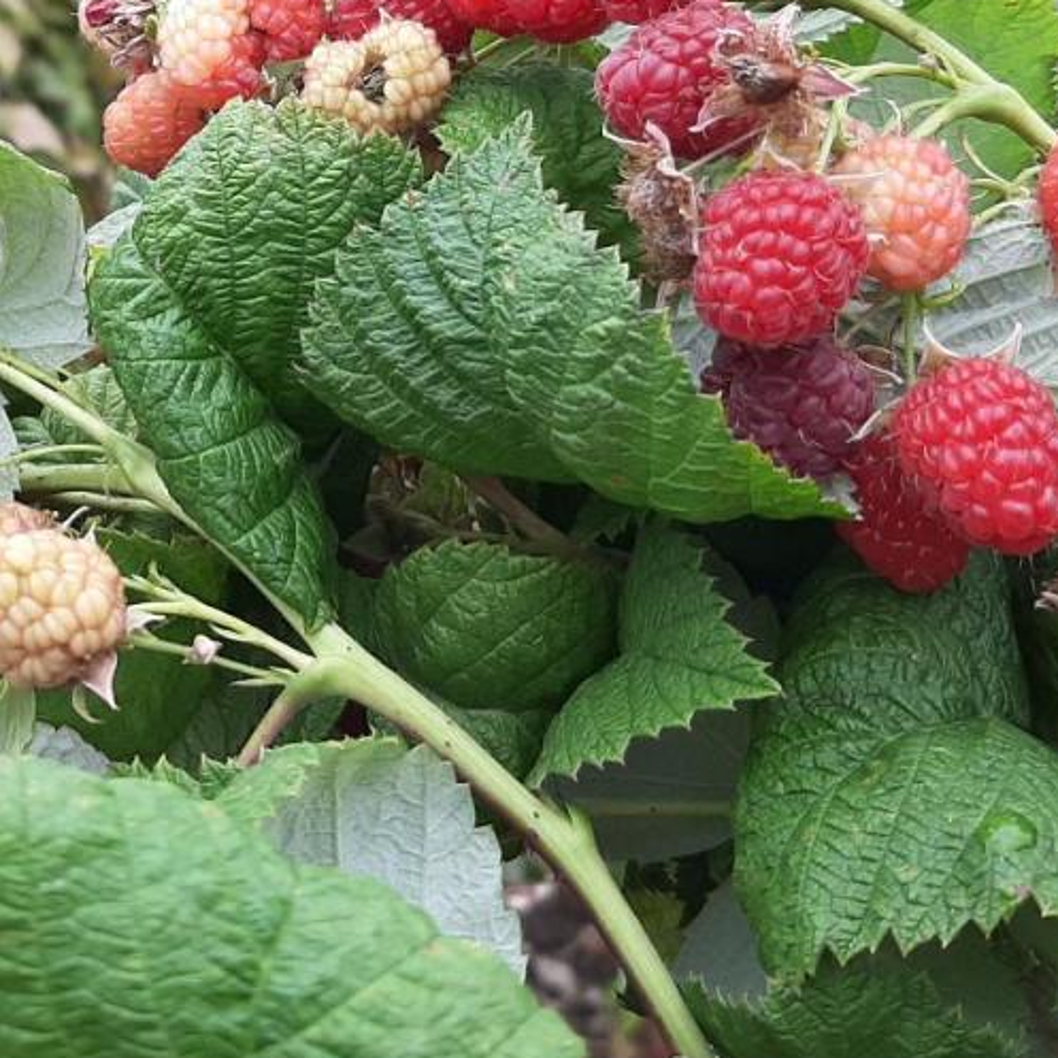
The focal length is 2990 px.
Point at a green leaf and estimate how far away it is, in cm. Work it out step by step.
Pixel: (522, 354)
Edges: (350, 248), (829, 511)
Size in pixels = √((829 − 350)² + (511 − 248)²) = 546 px
Actual size ≈ 5.8 cm
Distance from the camera = focal length × actual size / size in pixels = 2990 × 5.8 / 546 = 31.8 cm
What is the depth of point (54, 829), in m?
0.268
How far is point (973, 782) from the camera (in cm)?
30.4
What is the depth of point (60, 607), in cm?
30.2
